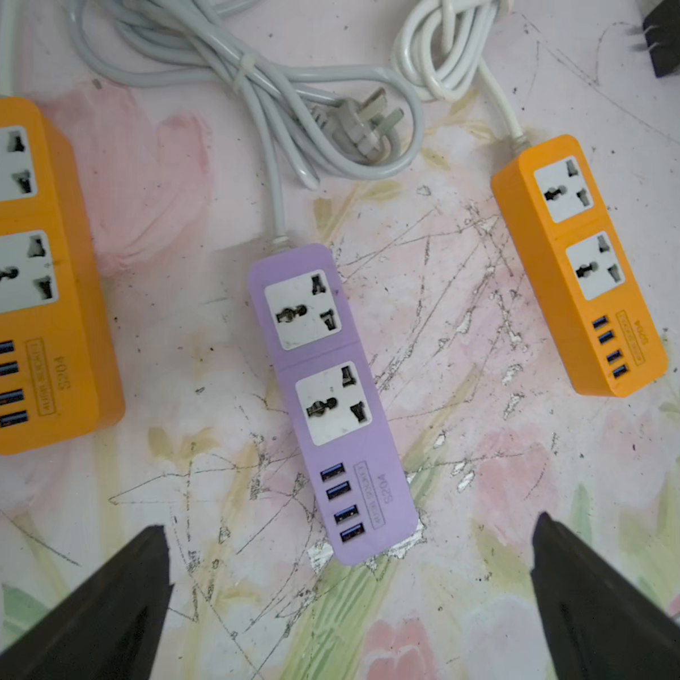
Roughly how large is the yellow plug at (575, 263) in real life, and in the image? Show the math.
Physical size ≈ 15.7 cm
Edges: (529, 149), (629, 394)
Apparent size = √((629 − 529)² + (394 − 149)²) = 265 px
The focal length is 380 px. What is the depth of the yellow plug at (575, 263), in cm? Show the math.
Depth = focal length × physical size ÷ apparent size = 380 × 15.7 ÷ 265 = 22.5 cm
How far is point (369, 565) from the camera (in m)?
0.23
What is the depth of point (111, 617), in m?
0.07
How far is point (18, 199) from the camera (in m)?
0.18
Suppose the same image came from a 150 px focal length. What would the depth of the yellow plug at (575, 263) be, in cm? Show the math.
Depth = focal length × physical size ÷ apparent size = 150 × 15.7 ÷ 265 = 8.9 cm
